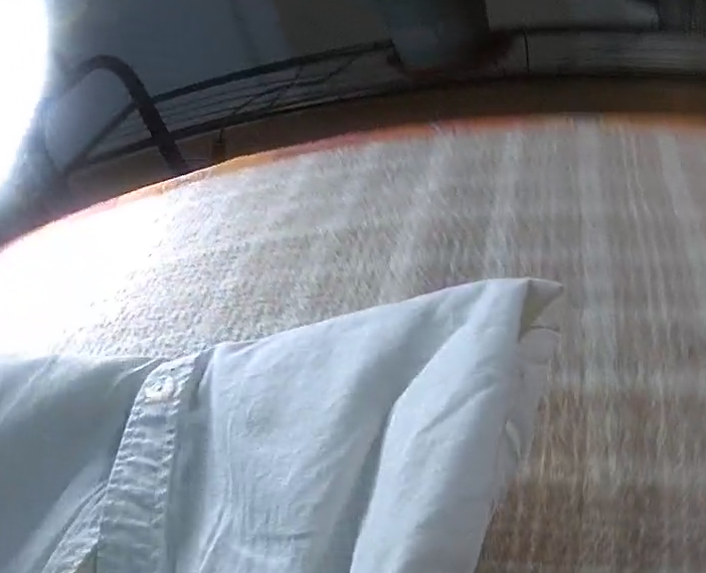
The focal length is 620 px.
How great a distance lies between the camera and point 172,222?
1.577ft

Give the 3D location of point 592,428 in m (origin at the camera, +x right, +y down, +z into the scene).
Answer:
(0.089, 0.049, 0.213)

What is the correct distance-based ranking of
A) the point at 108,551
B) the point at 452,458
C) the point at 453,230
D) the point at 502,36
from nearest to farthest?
the point at 452,458
the point at 108,551
the point at 453,230
the point at 502,36

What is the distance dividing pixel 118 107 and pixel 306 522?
1.192 meters

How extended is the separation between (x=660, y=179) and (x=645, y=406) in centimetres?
17.2

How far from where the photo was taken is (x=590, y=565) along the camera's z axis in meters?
0.174

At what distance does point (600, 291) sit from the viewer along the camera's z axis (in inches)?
10.59

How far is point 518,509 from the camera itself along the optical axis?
198 millimetres

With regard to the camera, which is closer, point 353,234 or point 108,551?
point 108,551

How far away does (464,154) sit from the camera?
40.8 centimetres

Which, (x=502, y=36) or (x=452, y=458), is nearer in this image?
(x=452, y=458)

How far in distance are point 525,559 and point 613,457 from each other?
51 millimetres

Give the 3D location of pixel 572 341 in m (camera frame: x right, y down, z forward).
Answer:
(0.092, 0.020, 0.250)

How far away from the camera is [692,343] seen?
231 millimetres

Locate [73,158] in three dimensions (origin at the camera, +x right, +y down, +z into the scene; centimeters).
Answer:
(-51.1, -26.9, 107.0)

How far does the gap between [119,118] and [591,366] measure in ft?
3.532

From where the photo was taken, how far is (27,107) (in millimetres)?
555

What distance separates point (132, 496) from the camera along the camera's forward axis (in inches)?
6.89

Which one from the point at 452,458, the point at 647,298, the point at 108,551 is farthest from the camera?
the point at 647,298

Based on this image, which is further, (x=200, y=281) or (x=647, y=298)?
(x=200, y=281)

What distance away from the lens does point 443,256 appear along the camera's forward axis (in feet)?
1.062

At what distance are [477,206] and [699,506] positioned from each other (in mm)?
215

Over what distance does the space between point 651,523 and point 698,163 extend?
25.0 cm
